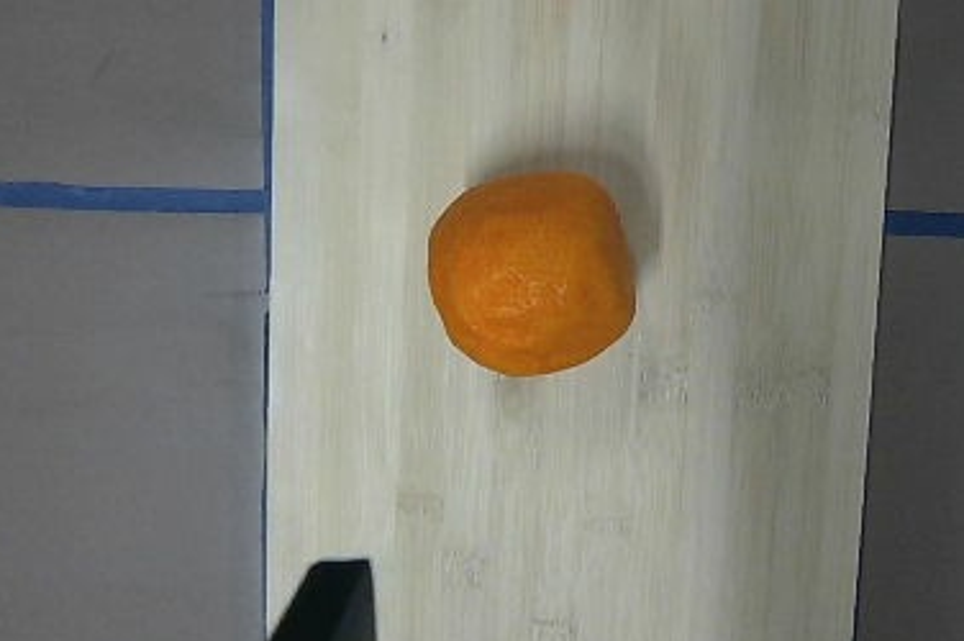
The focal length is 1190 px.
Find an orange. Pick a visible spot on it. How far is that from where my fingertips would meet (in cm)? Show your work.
Where the fingertips would meet: at (726, 591), depth ~ 16.0 cm
Orange: at (534, 273), depth ~ 41.2 cm
Ahead = object depth - fingertip depth = 41.2 - 16.0 = 25.2 cm
Right of the fingertips ~ -4.8 cm
Down from the fingertips ~ -1.9 cm
Distance = sqrt(ahead**2 + right**2 + down**2) = sqrt(25.2**2 + (-4.8)**2 + (-1.9)**2) = 25.7 cm
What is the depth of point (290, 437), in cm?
48.3
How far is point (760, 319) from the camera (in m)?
0.475
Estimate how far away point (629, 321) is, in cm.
44.0
